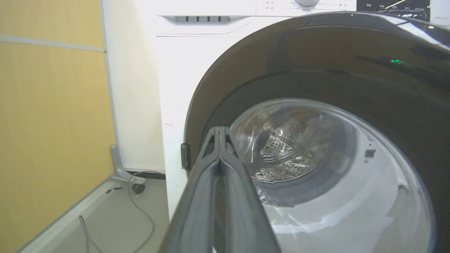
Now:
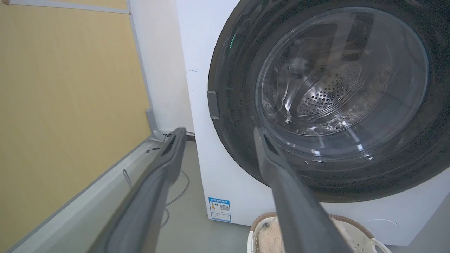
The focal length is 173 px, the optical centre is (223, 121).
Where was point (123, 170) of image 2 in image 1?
[79, 216]
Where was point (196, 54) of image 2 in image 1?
[173, 110]
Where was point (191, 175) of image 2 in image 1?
[157, 218]
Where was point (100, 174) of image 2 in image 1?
[50, 222]
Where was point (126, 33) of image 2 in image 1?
[98, 70]
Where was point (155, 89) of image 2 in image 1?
[123, 125]
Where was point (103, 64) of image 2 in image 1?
[70, 100]
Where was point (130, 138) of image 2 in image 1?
[89, 178]
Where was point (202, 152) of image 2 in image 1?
[173, 200]
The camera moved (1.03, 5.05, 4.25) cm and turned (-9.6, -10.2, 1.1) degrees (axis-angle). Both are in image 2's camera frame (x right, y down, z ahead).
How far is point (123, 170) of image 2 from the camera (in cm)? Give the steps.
Match in image 1: (79, 216)
Lens distortion: too large to triangulate
Depth ≈ 90.1 cm
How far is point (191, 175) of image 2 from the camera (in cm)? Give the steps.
Match in image 1: (157, 218)
Lens distortion: small
With the camera's turn undone = (157, 218) rotated by (9.6, 10.2, -1.1) degrees = (195, 180)
Parallax in y = 180 − 175 = 5 px, too small to triangulate
Depth ≈ 86.8 cm
